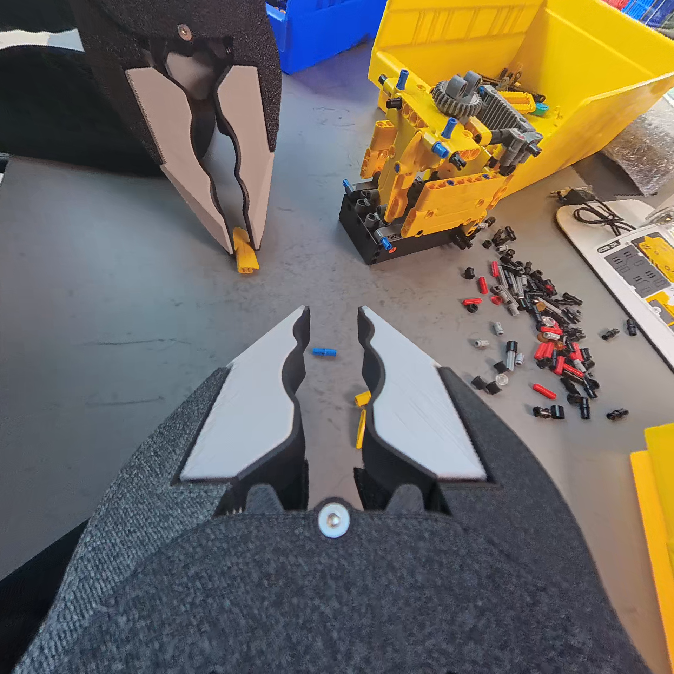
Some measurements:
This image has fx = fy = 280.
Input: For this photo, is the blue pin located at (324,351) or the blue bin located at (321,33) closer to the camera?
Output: It's the blue pin.
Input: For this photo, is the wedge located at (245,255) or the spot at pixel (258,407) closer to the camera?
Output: It's the spot at pixel (258,407).
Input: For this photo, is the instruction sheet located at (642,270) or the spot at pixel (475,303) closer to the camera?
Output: It's the spot at pixel (475,303).
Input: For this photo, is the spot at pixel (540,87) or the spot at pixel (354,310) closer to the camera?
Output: It's the spot at pixel (354,310).
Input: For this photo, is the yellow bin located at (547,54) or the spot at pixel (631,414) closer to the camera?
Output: It's the spot at pixel (631,414).
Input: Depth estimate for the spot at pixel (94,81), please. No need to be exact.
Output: Estimated at 0.24 meters.
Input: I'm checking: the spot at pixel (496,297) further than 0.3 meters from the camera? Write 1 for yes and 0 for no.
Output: 0
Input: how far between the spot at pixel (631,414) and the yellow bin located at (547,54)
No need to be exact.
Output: Straight line: 0.49 meters.
